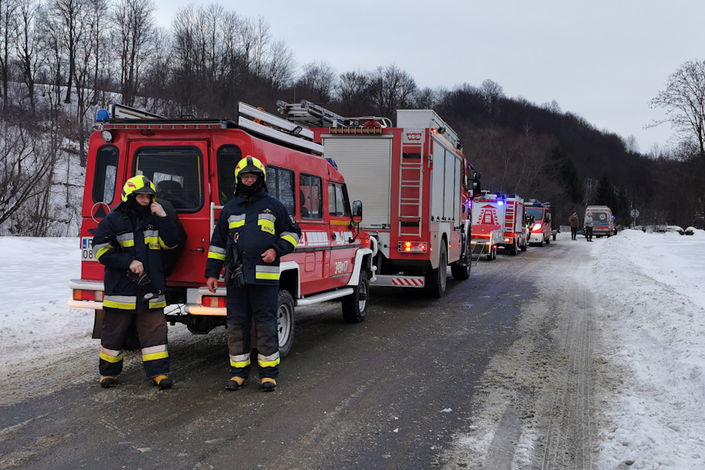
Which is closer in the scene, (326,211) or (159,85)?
(326,211)

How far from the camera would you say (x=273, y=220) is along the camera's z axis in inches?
205

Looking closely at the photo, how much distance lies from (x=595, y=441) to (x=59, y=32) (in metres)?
51.0

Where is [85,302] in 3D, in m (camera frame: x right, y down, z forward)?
(-2.62, 0.66, 5.55)

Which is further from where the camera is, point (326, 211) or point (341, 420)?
point (326, 211)

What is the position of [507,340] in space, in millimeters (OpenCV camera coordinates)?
(2059, 1398, 7516)

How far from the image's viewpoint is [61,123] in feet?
75.2

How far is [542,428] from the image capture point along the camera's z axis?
439 cm

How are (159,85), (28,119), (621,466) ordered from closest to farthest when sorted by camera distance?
(621,466), (28,119), (159,85)

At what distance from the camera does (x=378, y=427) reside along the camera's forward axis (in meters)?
4.38

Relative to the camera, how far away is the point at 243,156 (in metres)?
5.57

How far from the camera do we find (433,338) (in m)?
7.58

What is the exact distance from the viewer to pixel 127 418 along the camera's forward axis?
4.39 metres

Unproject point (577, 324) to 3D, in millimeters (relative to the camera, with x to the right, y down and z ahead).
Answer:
(3448, 1379, 8695)

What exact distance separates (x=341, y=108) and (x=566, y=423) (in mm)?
59089

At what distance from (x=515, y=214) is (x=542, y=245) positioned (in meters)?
10.3

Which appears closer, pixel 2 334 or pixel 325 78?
pixel 2 334

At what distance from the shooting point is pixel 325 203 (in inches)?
293

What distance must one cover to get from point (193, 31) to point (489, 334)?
4984 cm

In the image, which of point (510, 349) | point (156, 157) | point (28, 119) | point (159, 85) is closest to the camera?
point (156, 157)

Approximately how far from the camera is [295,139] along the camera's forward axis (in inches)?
263

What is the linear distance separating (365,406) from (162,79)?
40.9 m

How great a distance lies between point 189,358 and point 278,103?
15.9ft
